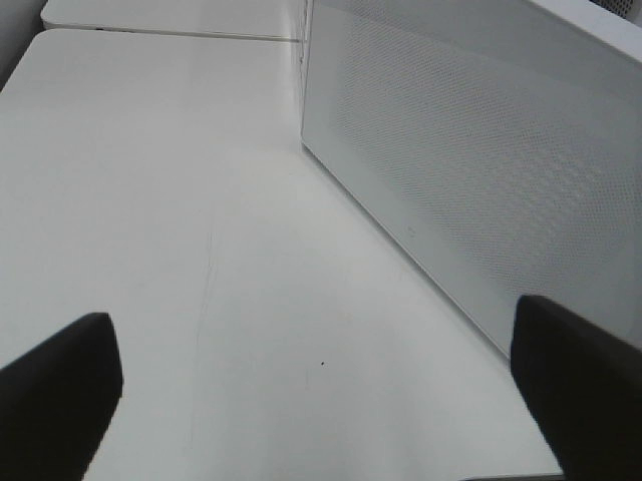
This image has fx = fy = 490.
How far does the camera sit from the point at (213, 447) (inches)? The camera is 12.2 inches from the point at (213, 447).
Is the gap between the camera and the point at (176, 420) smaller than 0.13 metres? no
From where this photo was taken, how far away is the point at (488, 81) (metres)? It's 0.284 metres away.
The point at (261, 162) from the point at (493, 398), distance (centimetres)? Approximately 28.8 centimetres.
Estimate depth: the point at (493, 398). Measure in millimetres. 337 millimetres or so.
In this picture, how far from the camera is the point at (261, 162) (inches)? Depth: 19.1 inches.
